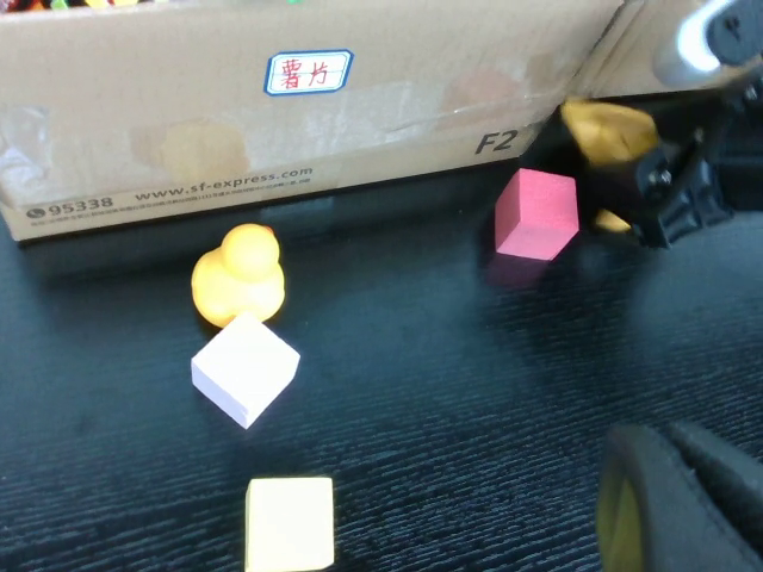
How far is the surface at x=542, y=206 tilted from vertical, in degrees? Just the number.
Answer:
86
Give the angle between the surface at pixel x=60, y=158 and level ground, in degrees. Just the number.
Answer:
86
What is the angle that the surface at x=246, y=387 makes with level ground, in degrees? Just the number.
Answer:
4
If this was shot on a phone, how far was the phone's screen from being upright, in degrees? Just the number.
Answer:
59
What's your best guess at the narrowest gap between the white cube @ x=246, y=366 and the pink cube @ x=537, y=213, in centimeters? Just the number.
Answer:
15.4
